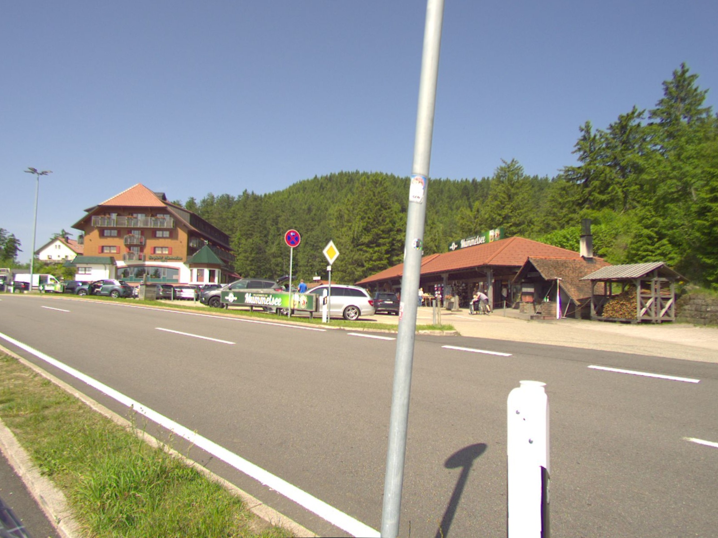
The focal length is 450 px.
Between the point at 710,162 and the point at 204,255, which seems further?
the point at 204,255

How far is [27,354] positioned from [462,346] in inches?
346

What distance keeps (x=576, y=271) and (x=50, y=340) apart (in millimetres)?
27341

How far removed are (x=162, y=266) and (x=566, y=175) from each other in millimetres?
66611

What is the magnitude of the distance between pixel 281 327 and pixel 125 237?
247 ft

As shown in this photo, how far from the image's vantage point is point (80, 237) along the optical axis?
3036 inches

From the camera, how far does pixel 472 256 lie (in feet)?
121

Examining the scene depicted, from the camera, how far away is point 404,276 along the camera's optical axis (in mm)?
44195

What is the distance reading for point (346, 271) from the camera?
68.6 meters

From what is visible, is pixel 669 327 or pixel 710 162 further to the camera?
pixel 710 162

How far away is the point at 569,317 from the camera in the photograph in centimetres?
2678

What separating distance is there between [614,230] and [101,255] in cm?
7685

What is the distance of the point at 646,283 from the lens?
23.3 metres

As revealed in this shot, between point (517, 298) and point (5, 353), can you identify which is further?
point (517, 298)

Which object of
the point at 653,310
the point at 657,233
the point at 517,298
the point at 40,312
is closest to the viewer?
the point at 40,312

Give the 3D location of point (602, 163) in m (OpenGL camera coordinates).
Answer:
(32.10, 13.54, -61.03)

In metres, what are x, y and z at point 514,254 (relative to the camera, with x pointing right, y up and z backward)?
(11.03, 1.02, -32.65)

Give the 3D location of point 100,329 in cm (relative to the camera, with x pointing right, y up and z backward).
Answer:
(-709, -163, -1193)

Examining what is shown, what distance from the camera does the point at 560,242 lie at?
42329mm

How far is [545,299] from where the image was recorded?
27.6 meters

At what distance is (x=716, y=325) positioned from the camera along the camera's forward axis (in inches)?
816

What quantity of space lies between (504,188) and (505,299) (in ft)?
140

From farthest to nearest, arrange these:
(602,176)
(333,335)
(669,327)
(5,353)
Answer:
(602,176), (669,327), (333,335), (5,353)
